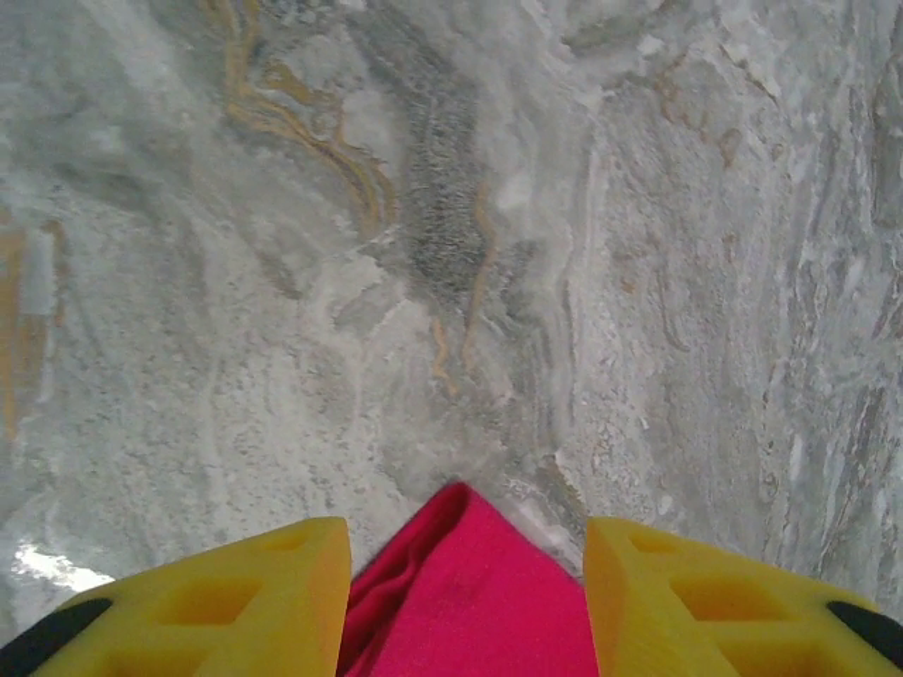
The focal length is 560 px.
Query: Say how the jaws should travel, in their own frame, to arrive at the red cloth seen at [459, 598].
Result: Left: 2 millimeters, then down: 107 millimeters, then forward: 78 millimeters.
